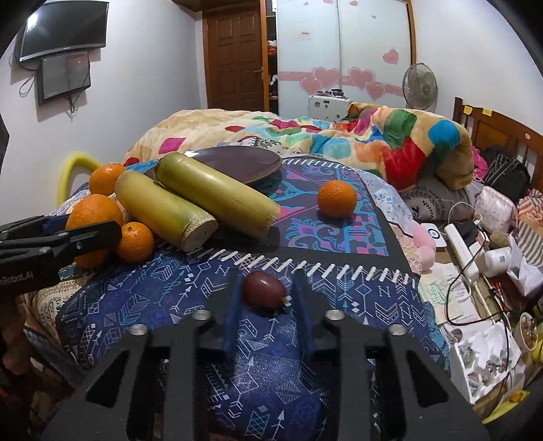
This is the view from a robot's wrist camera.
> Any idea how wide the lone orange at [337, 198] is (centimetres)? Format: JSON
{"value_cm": 3.5}
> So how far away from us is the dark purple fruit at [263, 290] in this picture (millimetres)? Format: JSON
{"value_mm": 107}
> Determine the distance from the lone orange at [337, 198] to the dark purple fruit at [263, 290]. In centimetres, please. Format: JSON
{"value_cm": 10.5}
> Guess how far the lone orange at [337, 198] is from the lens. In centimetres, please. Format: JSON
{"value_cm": 17.1}
